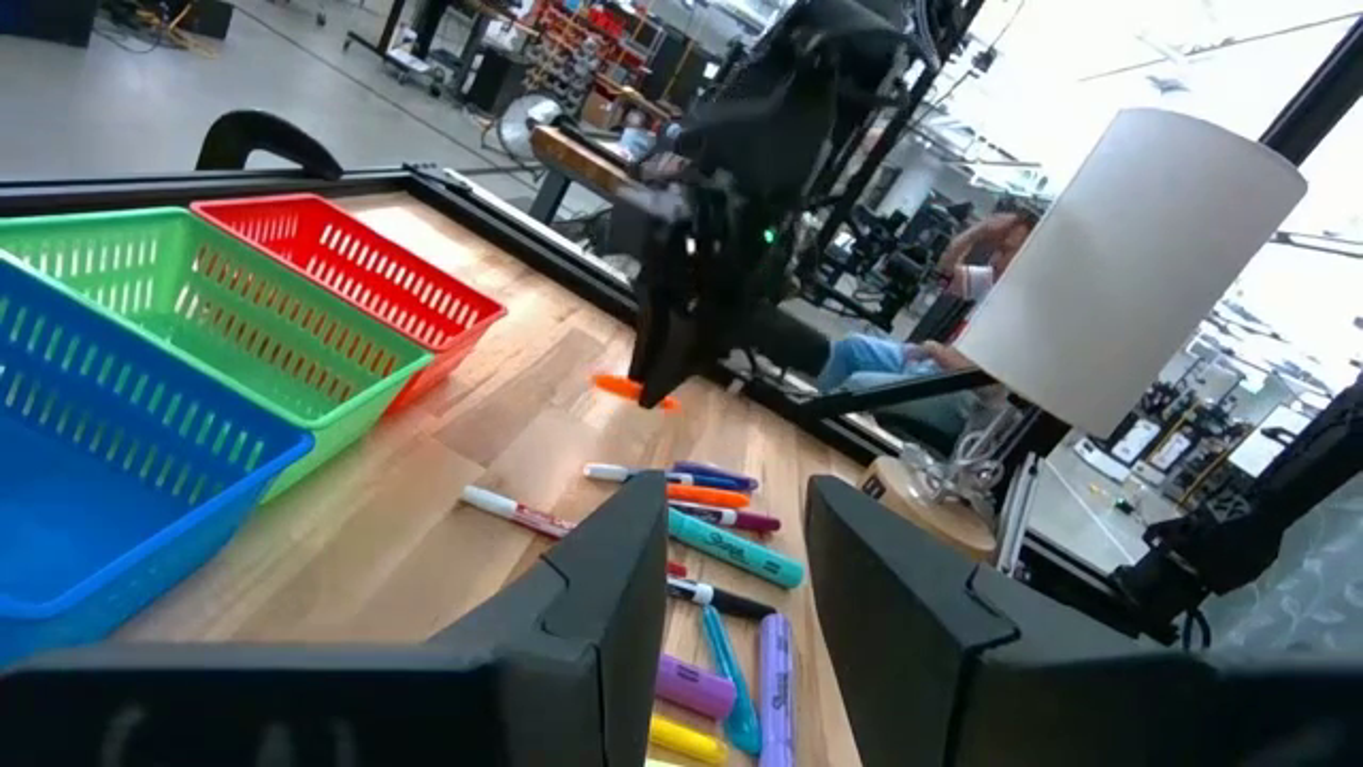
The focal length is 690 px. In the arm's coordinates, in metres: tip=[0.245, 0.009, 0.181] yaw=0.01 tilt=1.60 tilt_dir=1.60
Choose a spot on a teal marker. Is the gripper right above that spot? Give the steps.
Teal marker: at (697, 533)
Going straight down, the gripper lands: below the picture
Error right in the picture ≈ 0.084 m
Error up in the picture ≈ 0.298 m
Picture right, in the arm's axes = (cos(yaw), sin(yaw)) = (cos(0.01), sin(0.01)) = (1.000, 0.010)
Picture up, in the arm's axes = (-sin(yaw), cos(yaw)) = (-0.010, 1.000)
Move = error right * picture right + error up * picture up = 0.084 * (1.000, 0.010) + 0.298 * (-0.010, 1.000) = (0.081, 0.299) m
New position = tip + move = (0.245, 0.009) + (0.081, 0.299) = (0.326, 0.308) m
Distance to move = sqrt(0.081^2 + 0.299^2) = 0.310 m
Lined up (within 0.02 m)? 0.310 >= 0.02, so no
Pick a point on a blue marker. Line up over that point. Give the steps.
Blue marker: at (740, 723)
Going straight down, the gripper lands: below the picture
Error right in the picture ≈ 0.114 m
Error up in the picture ≈ 0.165 m
Picture right, in the arm's axes = (cos(yaw), sin(yaw)) = (cos(0.01), sin(0.01)) = (1.000, 0.010)
Picture up, in the arm's axes = (-sin(yaw), cos(yaw)) = (-0.010, 1.000)
Move = error right * picture right + error up * picture up = 0.114 * (1.000, 0.010) + 0.165 * (-0.010, 1.000) = (0.112, 0.166) m
New position = tip + move = (0.245, 0.009) + (0.112, 0.166) = (0.357, 0.175) m
Distance to move = sqrt(0.112^2 + 0.166^2) = 0.200 m
Lined up to begin with (within 0.02 m)? 0.200 >= 0.02, so no
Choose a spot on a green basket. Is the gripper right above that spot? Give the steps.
Green basket: at (220, 305)
Going straight down, the gripper lands: below the picture
Error right in the picture ≈ -0.215 m
Error up in the picture ≈ 0.259 m
Picture right, in the arm's axes = (cos(yaw), sin(yaw)) = (cos(0.01), sin(0.01)) = (1.000, 0.010)
Picture up, in the arm's axes = (-sin(yaw), cos(yaw)) = (-0.010, 1.000)
Move = error right * picture right + error up * picture up = -0.215 * (1.000, 0.010) + 0.259 * (-0.010, 1.000) = (-0.218, 0.257) m
New position = tip + move = (0.245, 0.009) + (-0.218, 0.257) = (0.027, 0.266) m
Distance to move = sqrt((-0.218)^2 + 0.257^2) = 0.337 m
Lined up (within 0.02 m)? 0.337 >= 0.02, so no
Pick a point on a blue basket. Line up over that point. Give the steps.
Blue basket: at (143, 457)
Going straight down, the gripper lands: below the picture
Error right in the picture ≈ -0.166 m
Error up in the picture ≈ 0.148 m
Picture right, in the arm's axes = (cos(yaw), sin(yaw)) = (cos(0.01), sin(0.01)) = (1.000, 0.010)
Picture up, in the arm's axes = (-sin(yaw), cos(yaw)) = (-0.010, 1.000)
Move = error right * picture right + error up * picture up = -0.166 * (1.000, 0.010) + 0.148 * (-0.010, 1.000) = (-0.167, 0.146) m
New position = tip + move = (0.245, 0.009) + (-0.167, 0.146) = (0.078, 0.155) m
Distance to move = sqrt((-0.167)^2 + 0.146^2) = 0.222 m
Lined up to begin with (within 0.02 m)? 0.222 >= 0.02, so no
